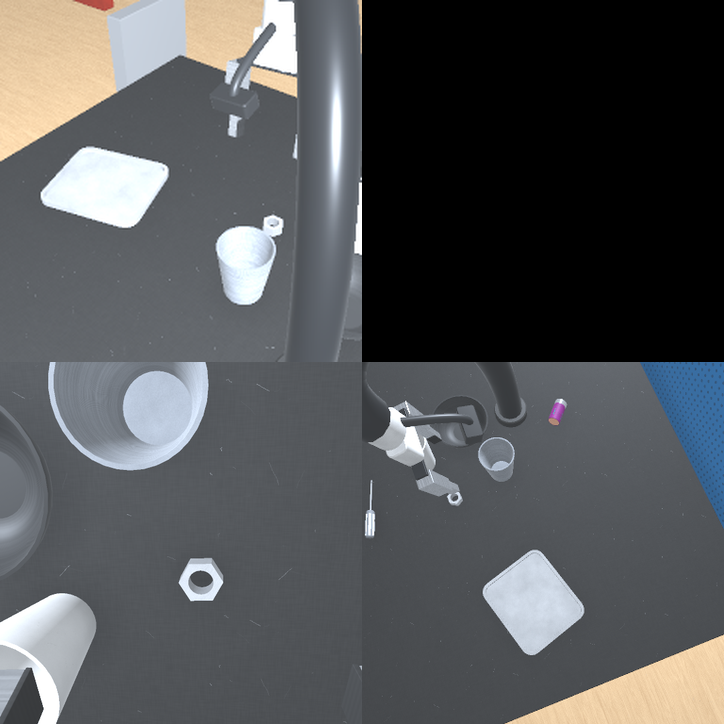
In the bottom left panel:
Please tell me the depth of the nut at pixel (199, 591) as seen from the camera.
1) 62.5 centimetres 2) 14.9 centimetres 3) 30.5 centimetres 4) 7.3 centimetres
3)

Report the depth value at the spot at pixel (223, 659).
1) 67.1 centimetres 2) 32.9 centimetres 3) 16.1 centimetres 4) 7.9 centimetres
2)

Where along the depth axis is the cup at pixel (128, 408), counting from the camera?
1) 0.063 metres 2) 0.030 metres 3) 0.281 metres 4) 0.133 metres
3)

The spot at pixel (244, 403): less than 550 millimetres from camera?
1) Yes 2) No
1)

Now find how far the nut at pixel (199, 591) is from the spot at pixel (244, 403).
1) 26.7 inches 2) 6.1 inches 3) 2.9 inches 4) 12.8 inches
2)

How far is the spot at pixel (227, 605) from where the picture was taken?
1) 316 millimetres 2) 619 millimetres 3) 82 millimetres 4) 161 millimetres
1)

